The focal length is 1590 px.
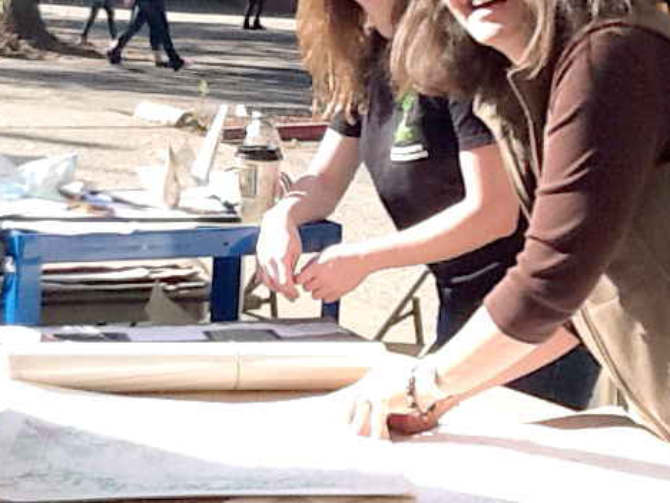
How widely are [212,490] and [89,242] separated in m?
1.92

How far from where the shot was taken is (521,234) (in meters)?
3.22

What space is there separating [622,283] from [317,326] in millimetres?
1016

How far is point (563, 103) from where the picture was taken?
2.05 metres

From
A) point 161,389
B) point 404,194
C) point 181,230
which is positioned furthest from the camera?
point 181,230

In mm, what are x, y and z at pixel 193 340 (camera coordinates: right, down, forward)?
(-252, 159, 2852)

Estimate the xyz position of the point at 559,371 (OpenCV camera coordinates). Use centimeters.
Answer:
(48, 26, 350)

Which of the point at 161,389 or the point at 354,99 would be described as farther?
the point at 354,99

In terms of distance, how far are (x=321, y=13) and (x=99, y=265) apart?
4.45 ft

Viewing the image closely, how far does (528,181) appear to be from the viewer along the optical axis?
2.33m

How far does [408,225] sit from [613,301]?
4.07 feet

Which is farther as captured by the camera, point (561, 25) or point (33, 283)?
point (33, 283)

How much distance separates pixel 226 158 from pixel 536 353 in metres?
8.85

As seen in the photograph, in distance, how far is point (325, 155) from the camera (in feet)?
11.9

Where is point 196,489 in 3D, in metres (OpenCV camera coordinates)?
(-0.18, 0.31, 2.08)

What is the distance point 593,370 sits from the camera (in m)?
3.54

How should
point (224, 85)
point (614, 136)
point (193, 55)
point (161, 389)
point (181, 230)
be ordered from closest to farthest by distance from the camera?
point (614, 136), point (161, 389), point (181, 230), point (224, 85), point (193, 55)

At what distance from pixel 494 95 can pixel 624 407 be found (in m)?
0.75

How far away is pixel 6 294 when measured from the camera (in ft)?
13.2

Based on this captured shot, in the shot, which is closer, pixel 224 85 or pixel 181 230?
pixel 181 230

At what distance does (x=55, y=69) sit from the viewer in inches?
727

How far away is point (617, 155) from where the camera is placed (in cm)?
201

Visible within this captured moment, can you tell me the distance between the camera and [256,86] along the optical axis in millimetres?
17933
